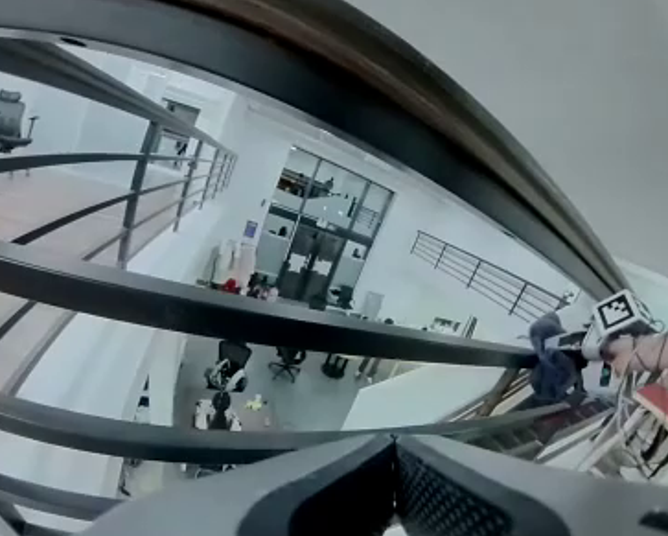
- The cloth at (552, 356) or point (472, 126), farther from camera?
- the cloth at (552, 356)
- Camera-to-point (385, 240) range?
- about 844.7 centimeters
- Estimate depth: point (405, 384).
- about 260.1 centimeters
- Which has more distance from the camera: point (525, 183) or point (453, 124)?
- point (525, 183)
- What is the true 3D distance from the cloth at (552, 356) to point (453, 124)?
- about 43.4 centimeters
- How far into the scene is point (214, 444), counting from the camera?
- about 29.4 centimeters
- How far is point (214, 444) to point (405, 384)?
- about 264.6 centimeters
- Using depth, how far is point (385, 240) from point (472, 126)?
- about 838.5 centimeters
